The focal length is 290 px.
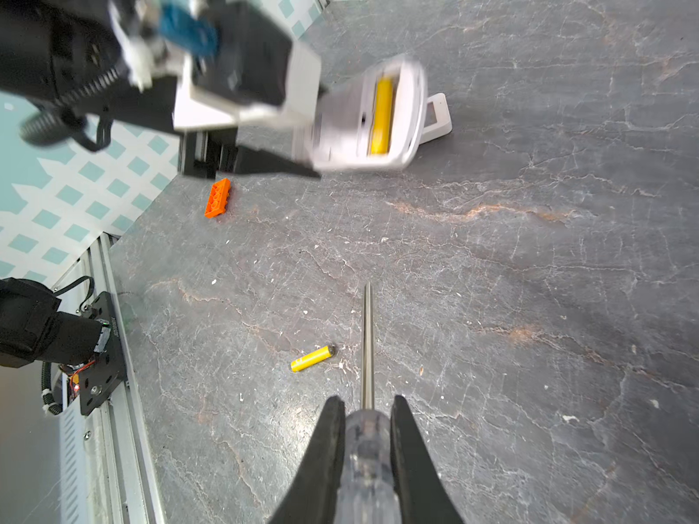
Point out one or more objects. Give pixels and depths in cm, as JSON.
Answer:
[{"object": "remote", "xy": [364, 118], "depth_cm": 18.8}, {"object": "small white cover", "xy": [437, 115], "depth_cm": 32.7}, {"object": "screwdriver", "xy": [366, 453], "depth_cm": 7.1}]

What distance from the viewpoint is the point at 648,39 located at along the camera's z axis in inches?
10.17

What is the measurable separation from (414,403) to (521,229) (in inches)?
6.48

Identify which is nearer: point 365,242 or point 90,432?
point 365,242

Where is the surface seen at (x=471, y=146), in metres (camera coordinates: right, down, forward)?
(0.134, -0.118, 0.308)

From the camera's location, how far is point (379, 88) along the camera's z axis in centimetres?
17.9

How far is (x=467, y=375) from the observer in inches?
8.80

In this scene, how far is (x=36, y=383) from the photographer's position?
531 millimetres

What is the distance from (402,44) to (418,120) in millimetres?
375

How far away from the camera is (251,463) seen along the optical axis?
0.923ft

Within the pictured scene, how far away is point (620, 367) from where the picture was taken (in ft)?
0.598

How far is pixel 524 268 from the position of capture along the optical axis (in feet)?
0.766

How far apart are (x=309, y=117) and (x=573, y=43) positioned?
13.70 inches

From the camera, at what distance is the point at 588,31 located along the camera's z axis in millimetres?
295

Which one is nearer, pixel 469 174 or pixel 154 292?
pixel 469 174

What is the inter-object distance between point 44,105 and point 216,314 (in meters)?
0.265

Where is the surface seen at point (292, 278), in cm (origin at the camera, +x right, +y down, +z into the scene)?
(-6.5, 1.7, 35.2)

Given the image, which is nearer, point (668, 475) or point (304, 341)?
point (668, 475)
